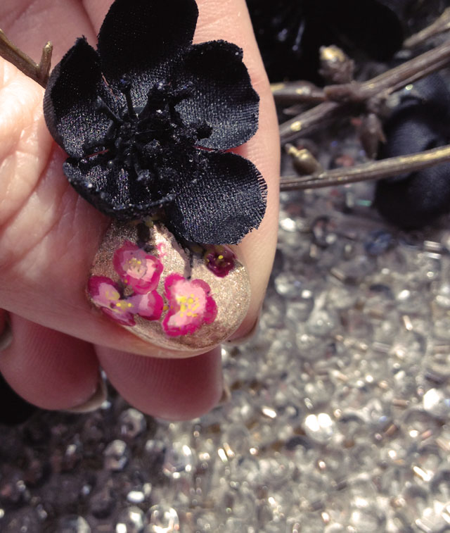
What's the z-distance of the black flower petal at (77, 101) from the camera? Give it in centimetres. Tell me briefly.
8.8 centimeters, roughly.
